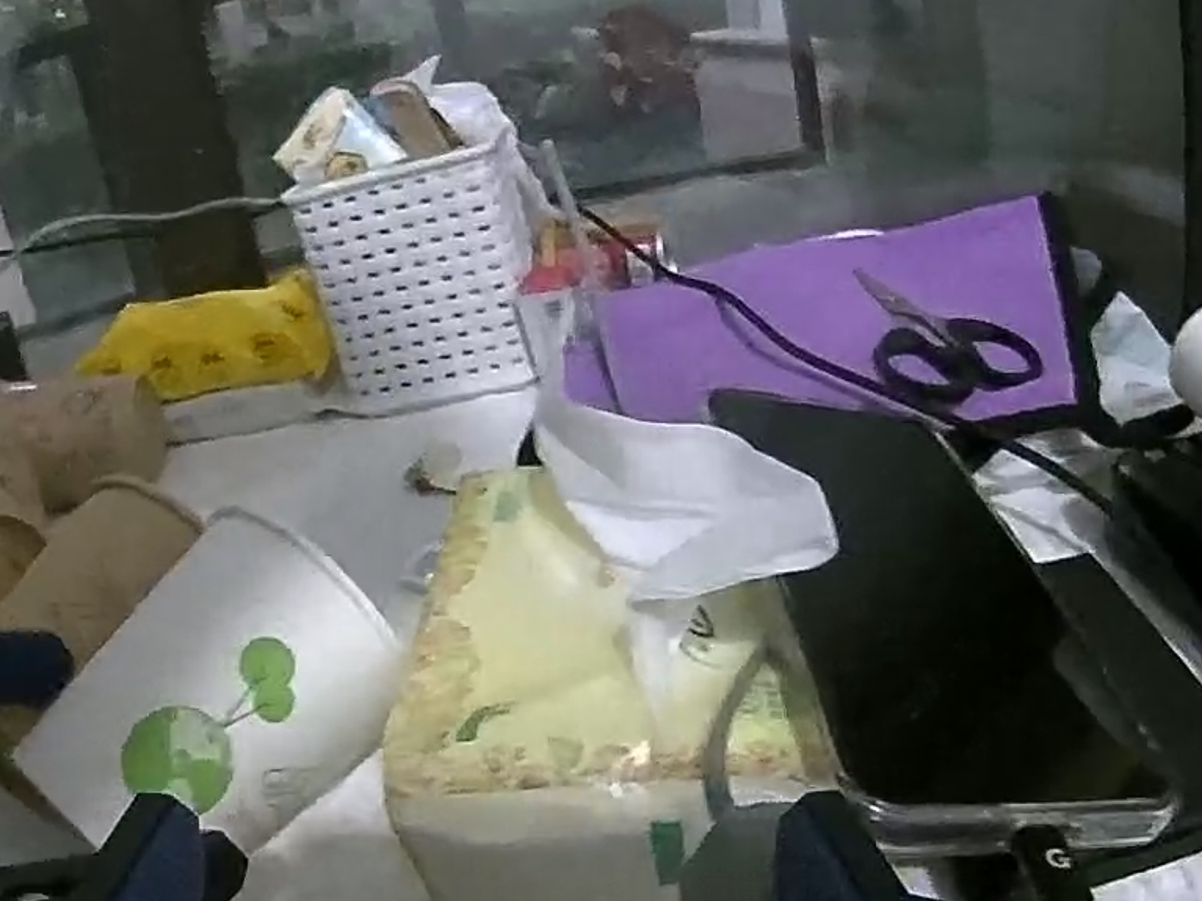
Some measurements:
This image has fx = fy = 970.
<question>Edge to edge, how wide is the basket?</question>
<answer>Best guess: 9.9 cm.</answer>
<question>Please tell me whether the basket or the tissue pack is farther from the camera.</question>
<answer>Probably the basket.</answer>
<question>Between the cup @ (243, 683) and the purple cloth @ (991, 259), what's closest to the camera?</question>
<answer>The cup is nearer.</answer>
